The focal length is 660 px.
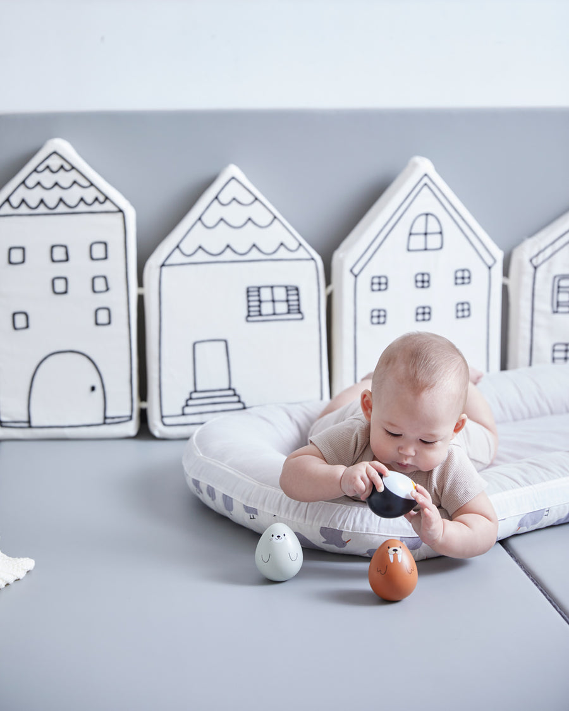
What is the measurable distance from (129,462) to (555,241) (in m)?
1.15

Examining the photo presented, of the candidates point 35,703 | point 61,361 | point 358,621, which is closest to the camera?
point 35,703

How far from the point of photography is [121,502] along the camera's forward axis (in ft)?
3.93

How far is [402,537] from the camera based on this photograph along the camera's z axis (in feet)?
3.11

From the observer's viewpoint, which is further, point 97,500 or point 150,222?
point 150,222

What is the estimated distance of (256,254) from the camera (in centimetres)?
154

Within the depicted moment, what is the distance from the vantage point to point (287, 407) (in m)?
1.42

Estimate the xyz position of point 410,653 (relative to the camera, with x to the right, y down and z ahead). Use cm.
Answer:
(15, 35, 77)

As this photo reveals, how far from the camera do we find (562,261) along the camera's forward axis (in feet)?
5.43

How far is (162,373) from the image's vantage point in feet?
4.99

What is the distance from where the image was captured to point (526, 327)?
1.67 metres

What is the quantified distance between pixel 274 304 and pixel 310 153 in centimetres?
38

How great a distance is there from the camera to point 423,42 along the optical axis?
164 cm

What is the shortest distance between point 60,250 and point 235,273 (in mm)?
396

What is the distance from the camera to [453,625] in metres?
0.83

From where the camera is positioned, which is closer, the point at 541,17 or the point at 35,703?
the point at 35,703

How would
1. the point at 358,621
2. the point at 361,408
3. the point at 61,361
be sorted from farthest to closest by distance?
the point at 61,361
the point at 361,408
the point at 358,621

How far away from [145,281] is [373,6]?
866mm

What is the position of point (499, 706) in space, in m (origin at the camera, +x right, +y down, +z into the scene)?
(0.22, 0.37, 0.69)

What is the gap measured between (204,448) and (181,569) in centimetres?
27

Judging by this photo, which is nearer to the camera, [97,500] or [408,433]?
[408,433]

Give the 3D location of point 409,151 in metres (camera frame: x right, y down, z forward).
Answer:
(0.30, -0.50, 1.61)

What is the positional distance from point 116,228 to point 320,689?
110 centimetres
